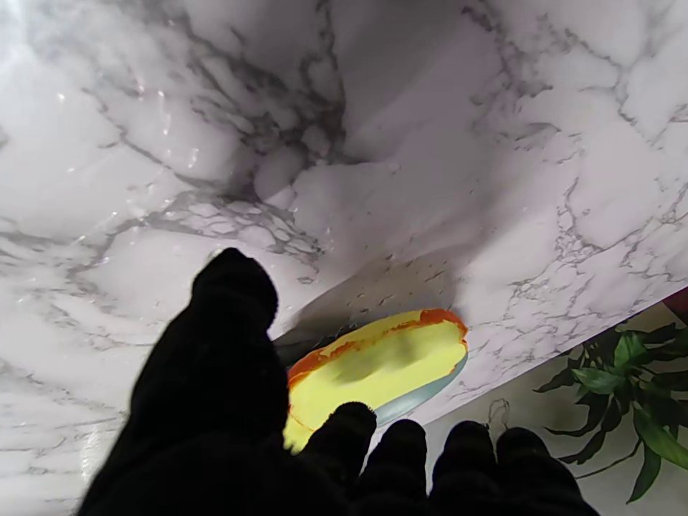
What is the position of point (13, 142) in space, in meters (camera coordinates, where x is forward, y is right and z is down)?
(0.096, -0.075, -0.026)

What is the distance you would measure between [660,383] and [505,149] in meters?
0.70

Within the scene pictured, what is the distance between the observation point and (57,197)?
10.9 centimetres

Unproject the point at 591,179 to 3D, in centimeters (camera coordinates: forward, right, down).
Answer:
(18.7, 12.4, -3.9)

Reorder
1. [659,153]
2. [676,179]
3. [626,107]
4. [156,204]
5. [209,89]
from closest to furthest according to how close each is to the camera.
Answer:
[209,89] < [156,204] < [626,107] < [659,153] < [676,179]

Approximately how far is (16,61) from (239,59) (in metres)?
0.04

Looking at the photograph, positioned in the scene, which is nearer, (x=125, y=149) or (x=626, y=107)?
(x=125, y=149)

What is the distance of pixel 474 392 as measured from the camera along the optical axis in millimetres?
458

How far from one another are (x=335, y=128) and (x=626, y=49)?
0.11 meters

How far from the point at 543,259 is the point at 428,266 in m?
0.09

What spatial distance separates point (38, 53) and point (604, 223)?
265 millimetres

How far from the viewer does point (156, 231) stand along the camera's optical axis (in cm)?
12.8

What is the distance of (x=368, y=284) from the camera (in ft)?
0.63

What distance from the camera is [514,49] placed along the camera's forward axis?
4.61 inches

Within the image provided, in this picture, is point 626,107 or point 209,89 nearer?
point 209,89

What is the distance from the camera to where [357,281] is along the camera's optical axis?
0.615 feet

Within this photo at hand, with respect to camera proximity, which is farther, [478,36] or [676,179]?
[676,179]

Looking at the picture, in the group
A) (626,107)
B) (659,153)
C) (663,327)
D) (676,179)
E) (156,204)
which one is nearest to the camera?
(156,204)

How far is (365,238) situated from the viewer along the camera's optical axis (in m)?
0.16

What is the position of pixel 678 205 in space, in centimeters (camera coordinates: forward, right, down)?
(24.6, 22.6, -3.6)

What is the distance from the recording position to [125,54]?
0.293 ft

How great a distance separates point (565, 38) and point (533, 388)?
743mm

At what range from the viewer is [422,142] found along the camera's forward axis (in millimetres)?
134
